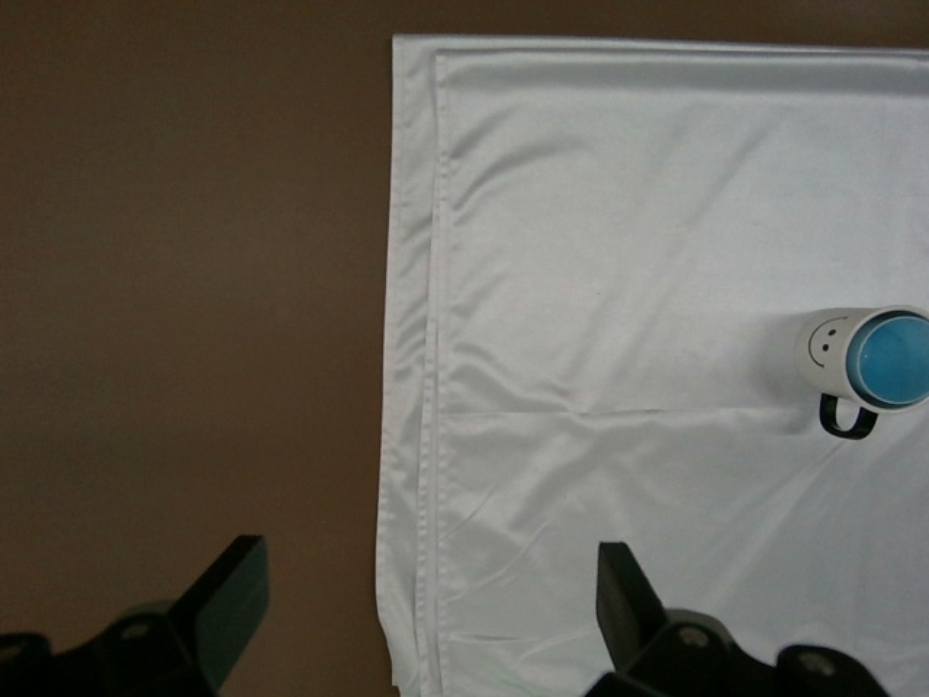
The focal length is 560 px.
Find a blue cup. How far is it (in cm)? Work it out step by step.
Pixel: (889, 352)
Endpoints: (887, 314), (887, 408)
Apparent size = 408 - 314 = 94 px
Actual size ≈ 8.2 cm
Distance = focal length × actual size / apparent size = 560 × 8.2 / 94 = 48.9 cm
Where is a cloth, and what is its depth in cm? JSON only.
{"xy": [624, 217], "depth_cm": 55.9}
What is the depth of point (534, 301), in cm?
56.9
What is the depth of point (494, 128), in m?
0.553
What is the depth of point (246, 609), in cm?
13.8
